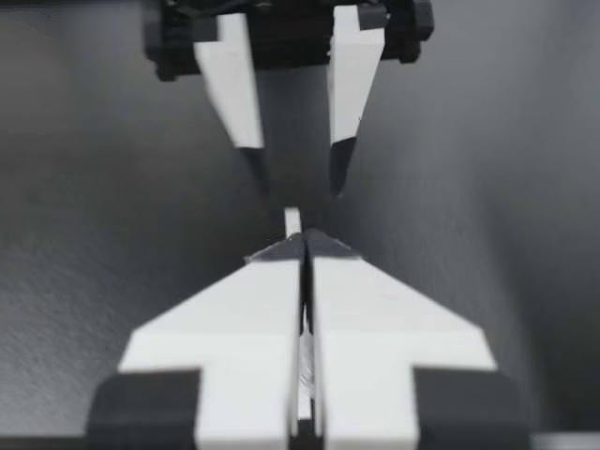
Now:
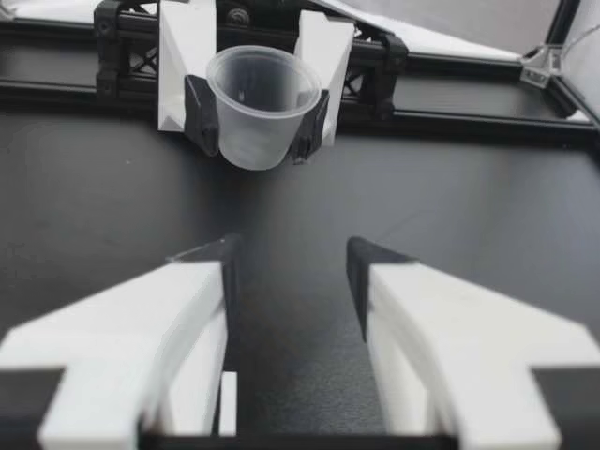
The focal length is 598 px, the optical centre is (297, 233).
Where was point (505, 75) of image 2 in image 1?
out of view
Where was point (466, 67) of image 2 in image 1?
out of view
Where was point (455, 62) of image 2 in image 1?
out of view
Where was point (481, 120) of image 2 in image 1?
out of view
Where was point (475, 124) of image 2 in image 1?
out of view
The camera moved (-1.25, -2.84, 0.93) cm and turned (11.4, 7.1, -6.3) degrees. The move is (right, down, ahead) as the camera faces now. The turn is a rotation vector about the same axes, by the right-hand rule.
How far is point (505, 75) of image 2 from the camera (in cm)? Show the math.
Same point in image 1: out of view, so can't triangulate
Estimated depth ≈ 67.8 cm
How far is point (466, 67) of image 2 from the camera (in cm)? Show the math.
Same point in image 1: out of view, so can't triangulate
Estimated depth ≈ 66.8 cm
